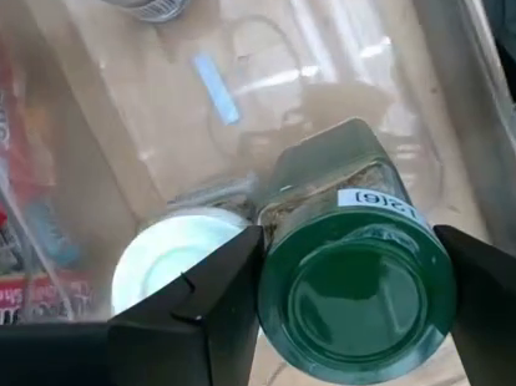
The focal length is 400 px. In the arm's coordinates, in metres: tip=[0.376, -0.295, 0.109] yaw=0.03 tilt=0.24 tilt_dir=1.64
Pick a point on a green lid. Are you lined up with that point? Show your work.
Green lid: pixel (358, 301)
Spot straight below the gripper: (347, 241)
Error right in the image ≈ 0.001 m
Error up in the image ≈ -0.005 m
Image right, in the arm's axes = (cos(yaw), sin(yaw)) = (cos(0.03), sin(0.03)) = (1.000, 0.030)
Image up, in the arm's axes = (-sin(yaw), cos(yaw)) = (-0.030, 1.000)
Move = error right * image right + error up * image up = 0.001 * (1.000, 0.030) + (-0.005) * (-0.030, 1.000) = (0.001, -0.005) m
Target = tip + move = (0.376, -0.295) + (0.001, -0.005) = (0.377, -0.300) m
Distance to move = sqrt(0.001^2 + (-0.005)^2) = 0.005 m
Lined up (within 0.02 m)? 0.005 < 0.02, so yes
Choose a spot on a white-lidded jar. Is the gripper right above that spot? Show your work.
White-lidded jar: pixel (157, 253)
Spot straight below the gripper: (347, 241)
Error right in the image ≈ -0.054 m
Error up in the image ≈ -0.005 m
Image right, in the arm's axes = (cos(yaw), sin(yaw)) = (cos(0.03), sin(0.03)) = (1.000, 0.030)
Image up, in the arm's axes = (-sin(yaw), cos(yaw)) = (-0.030, 1.000)
Move = error right * image right + error up * image up = -0.054 * (1.000, 0.030) + (-0.005) * (-0.030, 1.000) = (-0.054, -0.007) m
Target = tip + move = (0.376, -0.295) + (-0.054, -0.007) = (0.322, -0.302) m
Distance to move = sqrt((-0.054)^2 + (-0.007)^2) = 0.054 m
Lined up (within 0.02 m)? 0.054 >= 0.02, so no
